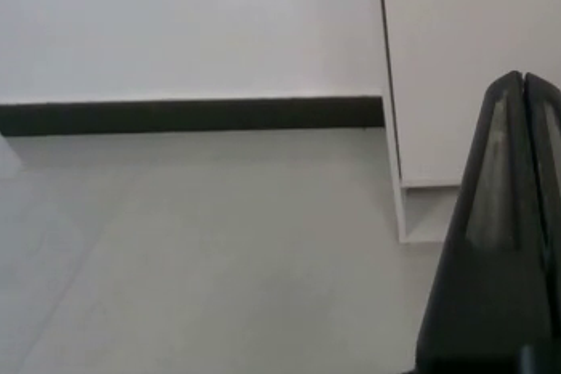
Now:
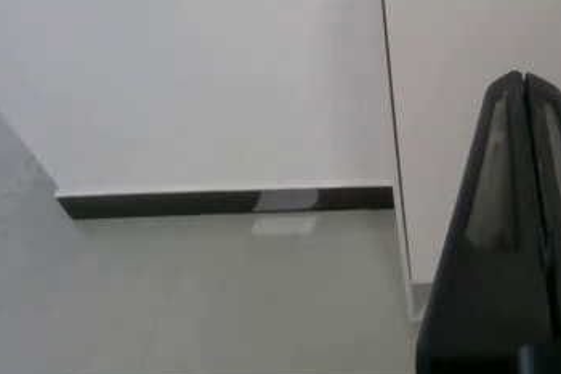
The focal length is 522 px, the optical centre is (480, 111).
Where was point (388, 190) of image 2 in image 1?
[377, 100]
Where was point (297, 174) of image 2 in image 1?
[271, 79]
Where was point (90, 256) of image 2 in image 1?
[18, 174]
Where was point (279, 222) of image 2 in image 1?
[250, 141]
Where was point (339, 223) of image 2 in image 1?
[321, 143]
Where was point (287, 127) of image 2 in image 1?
[259, 11]
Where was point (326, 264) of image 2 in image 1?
[304, 184]
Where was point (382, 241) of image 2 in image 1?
[372, 161]
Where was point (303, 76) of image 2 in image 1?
out of view
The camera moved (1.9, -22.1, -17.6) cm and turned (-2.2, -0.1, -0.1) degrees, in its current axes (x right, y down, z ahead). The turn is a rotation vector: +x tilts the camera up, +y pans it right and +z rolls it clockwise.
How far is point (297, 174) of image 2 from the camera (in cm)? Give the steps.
Same point in image 1: (271, 79)
Lens distortion: small
With the camera's turn undone = (271, 79) rotated by (2.2, 0.1, 0.1) degrees = (271, 58)
Shift in y = 58 - 174 = -116 px
Pixels from centre = 58 - 111 = -53 px
Depth = (focal length * move down - pixels from centre * move ahead) / shift = (522 * (-22.1) - (-53) * (-17.6)) / (-116) = (-11536.2 - 932.8) / (-116) = -12469 / (-116) = 107.5 cm
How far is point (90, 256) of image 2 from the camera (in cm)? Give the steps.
Same point in image 1: (18, 174)
Lens distortion: too large to triangulate
Depth by eye ≈ 103.8 cm
